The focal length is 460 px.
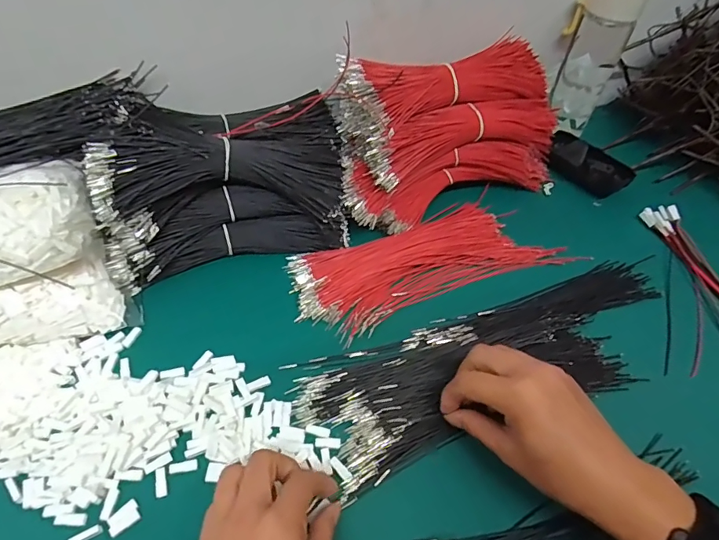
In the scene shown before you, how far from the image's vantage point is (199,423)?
0.355m

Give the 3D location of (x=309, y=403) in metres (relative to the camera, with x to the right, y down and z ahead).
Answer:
(-0.040, 0.108, 0.367)

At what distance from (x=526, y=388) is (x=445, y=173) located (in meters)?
0.288

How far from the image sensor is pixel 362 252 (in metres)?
0.458

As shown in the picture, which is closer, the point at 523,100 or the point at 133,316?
the point at 133,316

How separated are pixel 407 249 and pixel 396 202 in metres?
0.059

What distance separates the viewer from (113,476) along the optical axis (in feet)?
1.081

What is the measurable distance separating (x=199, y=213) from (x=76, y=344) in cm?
15.5

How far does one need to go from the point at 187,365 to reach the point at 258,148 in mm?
208

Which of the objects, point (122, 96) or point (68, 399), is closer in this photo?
point (68, 399)

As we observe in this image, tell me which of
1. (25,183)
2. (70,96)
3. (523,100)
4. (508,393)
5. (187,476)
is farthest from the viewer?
(523,100)

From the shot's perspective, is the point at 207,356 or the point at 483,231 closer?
the point at 207,356

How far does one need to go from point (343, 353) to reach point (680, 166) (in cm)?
48.8

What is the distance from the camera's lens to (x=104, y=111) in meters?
0.405

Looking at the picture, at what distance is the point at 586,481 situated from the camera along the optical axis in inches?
10.72

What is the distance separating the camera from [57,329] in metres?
0.381

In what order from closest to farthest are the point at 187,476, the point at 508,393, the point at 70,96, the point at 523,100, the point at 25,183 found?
the point at 508,393, the point at 187,476, the point at 25,183, the point at 70,96, the point at 523,100

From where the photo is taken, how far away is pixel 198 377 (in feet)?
1.241

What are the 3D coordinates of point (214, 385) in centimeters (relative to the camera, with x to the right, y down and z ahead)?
(-11.9, 9.5, 37.5)

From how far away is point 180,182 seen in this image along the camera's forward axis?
1.357 ft

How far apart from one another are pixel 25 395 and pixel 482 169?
1.589 ft

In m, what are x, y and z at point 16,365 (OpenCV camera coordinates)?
(-0.282, 0.078, 0.375)

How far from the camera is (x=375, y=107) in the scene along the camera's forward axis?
44.3 centimetres
